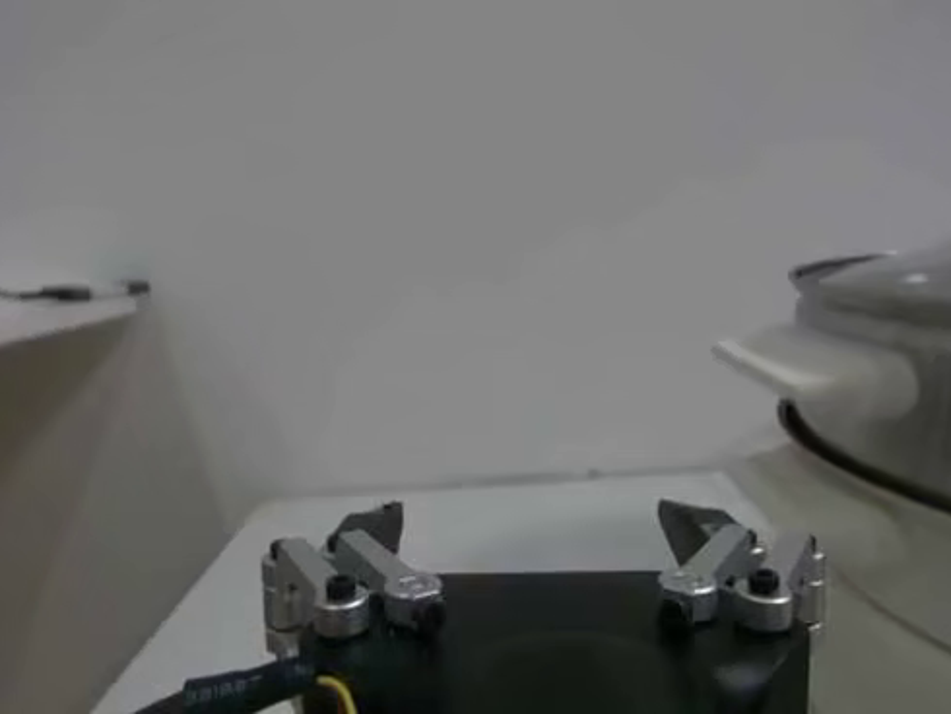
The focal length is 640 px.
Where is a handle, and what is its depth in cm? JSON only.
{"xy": [831, 373], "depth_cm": 22.7}
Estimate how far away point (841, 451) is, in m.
0.262
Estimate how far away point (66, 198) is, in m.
0.572
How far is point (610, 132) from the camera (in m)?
0.559
